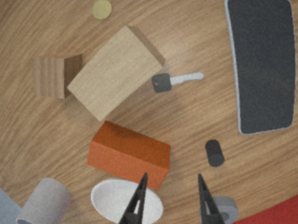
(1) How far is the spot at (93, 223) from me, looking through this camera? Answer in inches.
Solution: About 12.3 in.
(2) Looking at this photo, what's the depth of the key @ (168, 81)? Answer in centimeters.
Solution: About 18.6 cm.
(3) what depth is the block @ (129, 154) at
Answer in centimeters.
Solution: About 17.6 cm.
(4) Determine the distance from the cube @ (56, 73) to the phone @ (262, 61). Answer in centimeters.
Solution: About 19.5 cm.
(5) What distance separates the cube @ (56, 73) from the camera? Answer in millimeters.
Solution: About 160 mm.
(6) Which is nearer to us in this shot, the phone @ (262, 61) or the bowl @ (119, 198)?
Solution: The phone.
